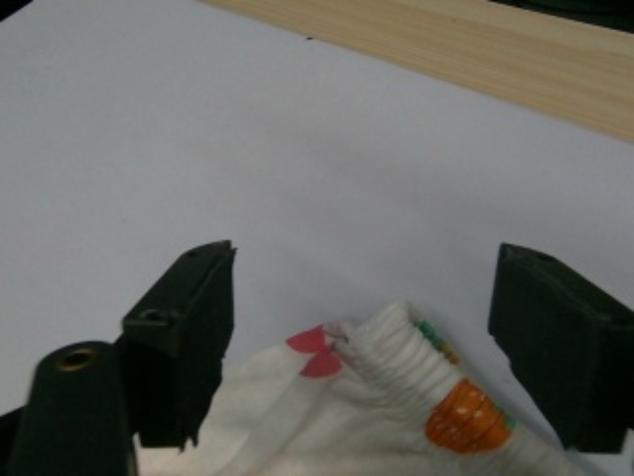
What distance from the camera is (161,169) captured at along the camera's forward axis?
0.616ft

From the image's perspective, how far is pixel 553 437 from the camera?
0.101 metres

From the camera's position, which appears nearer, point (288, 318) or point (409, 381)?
point (409, 381)

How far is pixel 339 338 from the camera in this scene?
12.4cm

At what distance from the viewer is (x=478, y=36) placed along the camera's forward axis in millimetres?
235

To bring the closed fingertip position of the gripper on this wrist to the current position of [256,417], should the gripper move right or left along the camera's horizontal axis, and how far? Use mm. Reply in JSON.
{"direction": "left", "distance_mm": 26}

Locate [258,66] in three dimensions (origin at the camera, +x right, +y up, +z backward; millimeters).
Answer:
(-29, 86, -215)

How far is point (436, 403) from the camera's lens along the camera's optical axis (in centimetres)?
10.9

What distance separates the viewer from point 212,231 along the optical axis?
16.5 cm

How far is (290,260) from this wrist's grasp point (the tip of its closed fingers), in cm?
4.4

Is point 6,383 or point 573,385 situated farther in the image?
point 6,383

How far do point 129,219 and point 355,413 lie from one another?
119mm

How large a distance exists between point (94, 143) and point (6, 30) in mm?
150

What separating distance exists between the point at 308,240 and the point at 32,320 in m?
0.105

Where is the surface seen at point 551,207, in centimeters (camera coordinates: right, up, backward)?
(8.1, 1.1, -14.7)

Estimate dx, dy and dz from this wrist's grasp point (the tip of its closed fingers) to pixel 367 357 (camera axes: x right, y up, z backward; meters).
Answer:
(0.004, -0.026, -0.003)

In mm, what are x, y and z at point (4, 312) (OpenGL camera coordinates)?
(-117, -28, -161)

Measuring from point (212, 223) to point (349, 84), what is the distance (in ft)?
0.295

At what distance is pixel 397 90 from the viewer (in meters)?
0.189

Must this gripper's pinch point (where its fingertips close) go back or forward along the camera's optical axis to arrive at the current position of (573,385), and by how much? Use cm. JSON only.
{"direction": "back", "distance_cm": 4.2}

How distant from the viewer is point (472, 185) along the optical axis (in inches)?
6.17

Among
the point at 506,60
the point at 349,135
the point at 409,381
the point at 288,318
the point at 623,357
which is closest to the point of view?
the point at 623,357

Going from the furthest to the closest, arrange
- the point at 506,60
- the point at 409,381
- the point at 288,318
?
the point at 506,60
the point at 288,318
the point at 409,381

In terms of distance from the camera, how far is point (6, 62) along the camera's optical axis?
0.257m

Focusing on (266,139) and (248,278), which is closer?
(248,278)

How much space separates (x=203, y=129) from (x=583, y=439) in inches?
7.05
